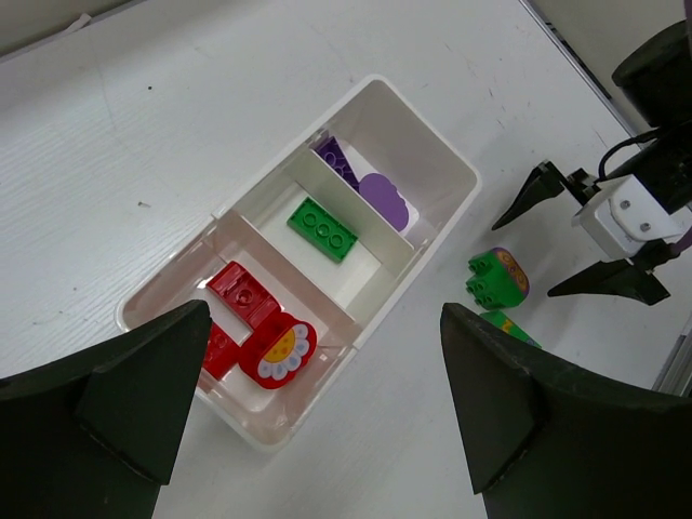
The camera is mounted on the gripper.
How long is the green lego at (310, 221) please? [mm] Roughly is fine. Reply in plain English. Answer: Maybe 63 millimetres.
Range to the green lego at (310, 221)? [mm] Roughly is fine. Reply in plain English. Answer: It's about 407 millimetres away.
